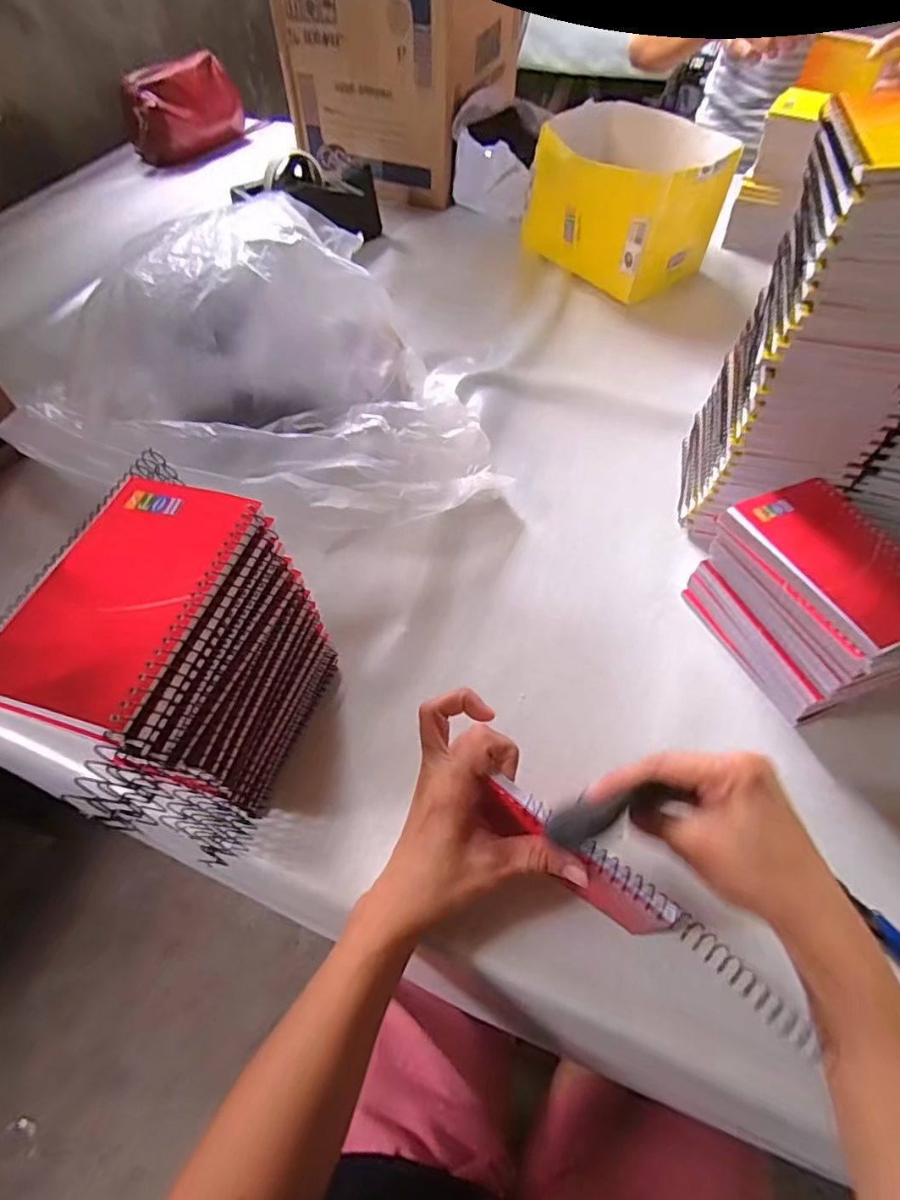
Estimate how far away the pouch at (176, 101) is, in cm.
103.1
